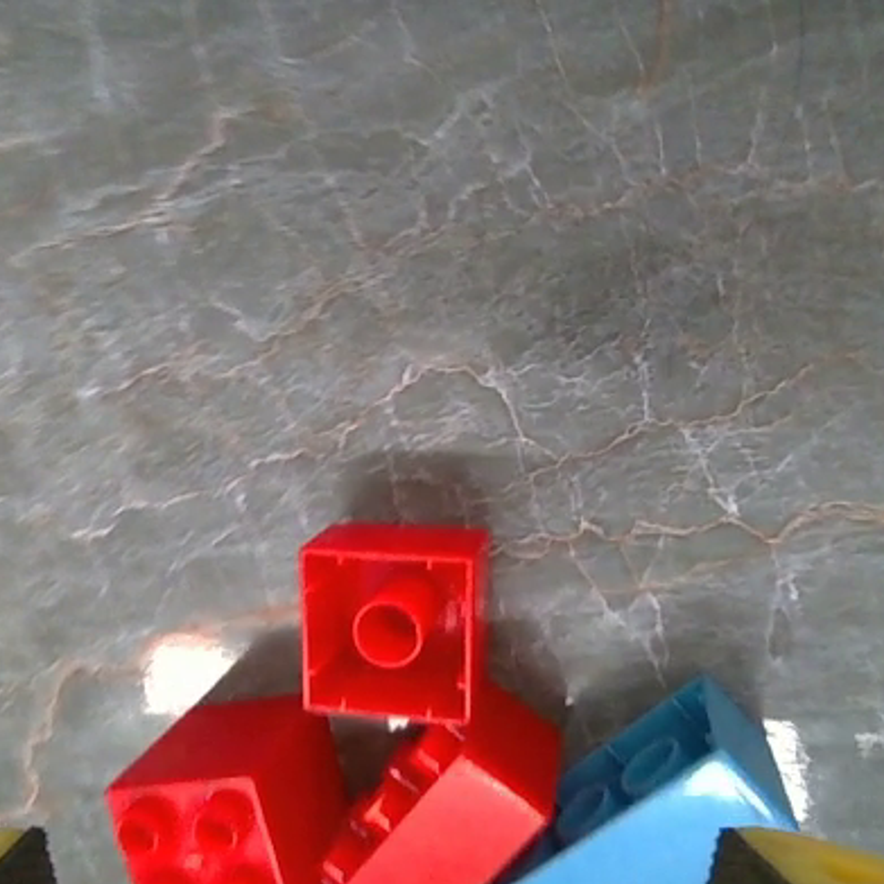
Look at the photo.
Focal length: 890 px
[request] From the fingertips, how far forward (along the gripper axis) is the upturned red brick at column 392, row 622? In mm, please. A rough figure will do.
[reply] ~72 millimeters
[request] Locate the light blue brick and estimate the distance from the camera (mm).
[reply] column 638, row 848, 147 millimeters
